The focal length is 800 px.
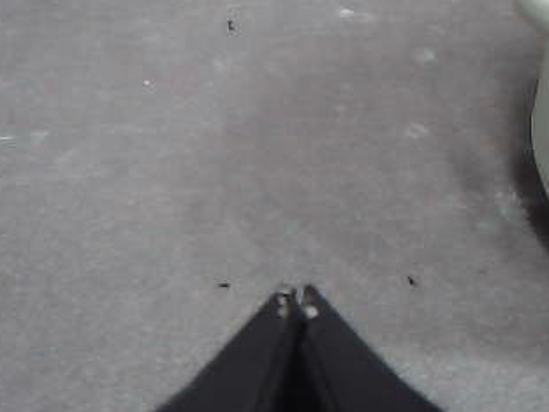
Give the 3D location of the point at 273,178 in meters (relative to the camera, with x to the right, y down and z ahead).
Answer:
(0.000, -0.013, 0.378)

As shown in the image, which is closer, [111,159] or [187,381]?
[187,381]

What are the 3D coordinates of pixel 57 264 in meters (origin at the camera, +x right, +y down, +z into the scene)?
(-0.090, 0.024, 0.335)

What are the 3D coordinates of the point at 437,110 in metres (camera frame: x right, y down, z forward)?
(0.087, -0.051, 0.421)

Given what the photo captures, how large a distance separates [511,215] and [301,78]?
16.1 centimetres

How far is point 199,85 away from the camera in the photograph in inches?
18.01

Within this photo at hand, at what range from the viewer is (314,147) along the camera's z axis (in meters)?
0.398

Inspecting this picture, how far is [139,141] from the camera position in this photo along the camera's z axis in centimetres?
41.0

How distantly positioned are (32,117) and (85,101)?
0.098 ft

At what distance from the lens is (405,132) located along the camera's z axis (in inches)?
15.92

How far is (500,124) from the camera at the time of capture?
1.337 ft

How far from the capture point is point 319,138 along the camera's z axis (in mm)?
405

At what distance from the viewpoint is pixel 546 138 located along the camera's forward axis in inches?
12.52

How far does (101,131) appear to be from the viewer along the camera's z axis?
0.420 meters

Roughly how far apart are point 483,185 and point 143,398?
0.181 m

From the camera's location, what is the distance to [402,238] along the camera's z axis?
1.111 feet

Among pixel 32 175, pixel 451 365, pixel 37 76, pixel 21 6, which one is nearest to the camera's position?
pixel 451 365

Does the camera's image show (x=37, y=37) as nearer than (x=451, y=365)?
No

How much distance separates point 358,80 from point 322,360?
14.30 inches

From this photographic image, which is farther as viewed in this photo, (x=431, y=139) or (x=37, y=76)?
(x=37, y=76)

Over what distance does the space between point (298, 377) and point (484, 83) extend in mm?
358

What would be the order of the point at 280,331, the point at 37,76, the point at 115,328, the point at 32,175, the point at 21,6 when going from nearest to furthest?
the point at 280,331, the point at 115,328, the point at 32,175, the point at 37,76, the point at 21,6

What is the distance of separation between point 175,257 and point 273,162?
0.080 meters
